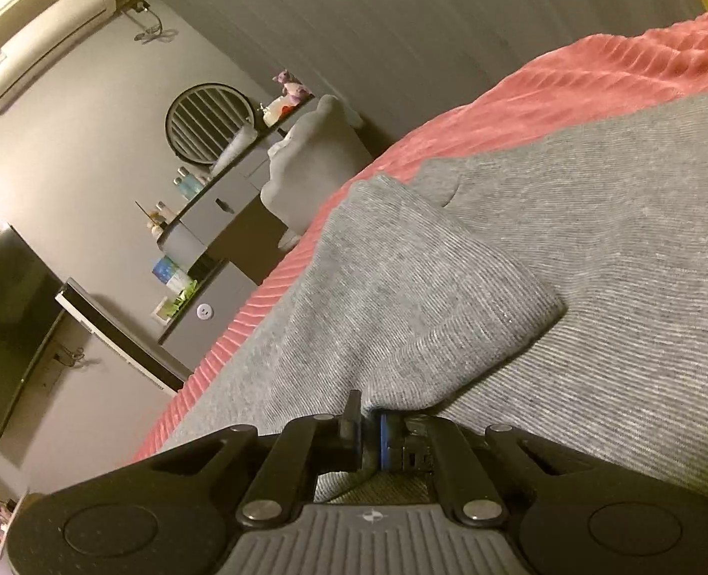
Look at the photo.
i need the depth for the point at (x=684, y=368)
5.7 centimetres or so.

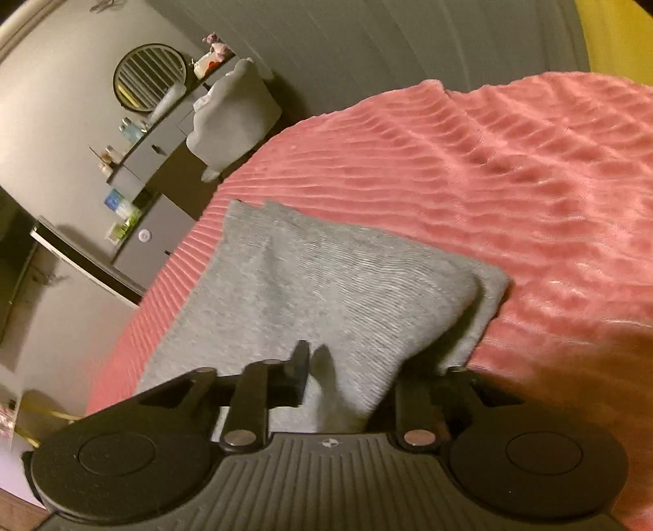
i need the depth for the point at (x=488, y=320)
12.0 centimetres or so.

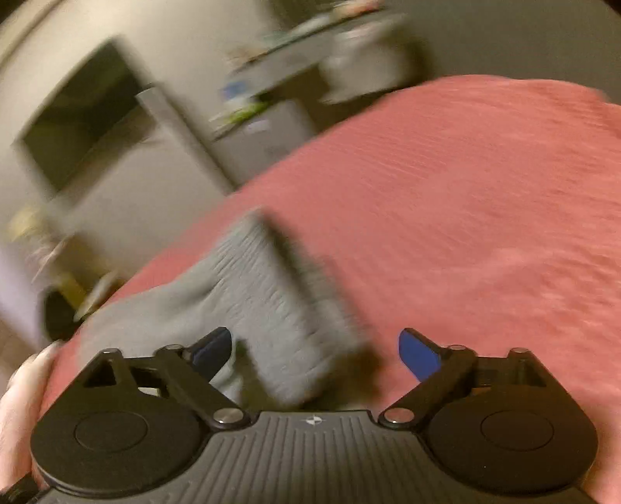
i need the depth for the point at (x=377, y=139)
38.9 centimetres or so.

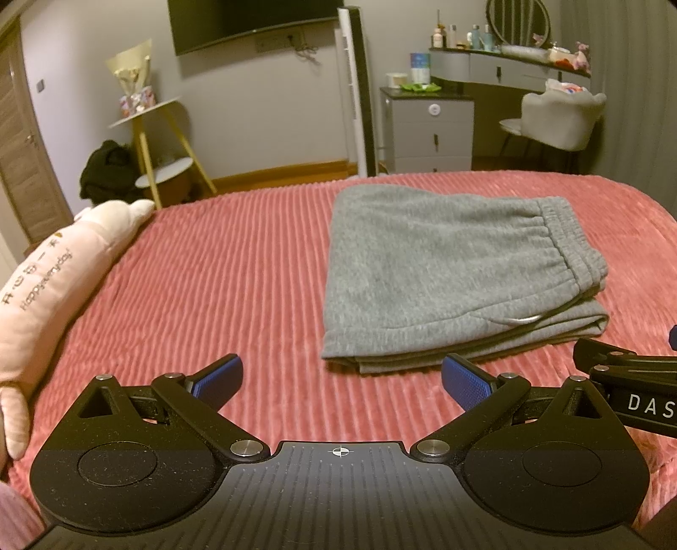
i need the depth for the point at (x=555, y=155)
142.4 centimetres or so.

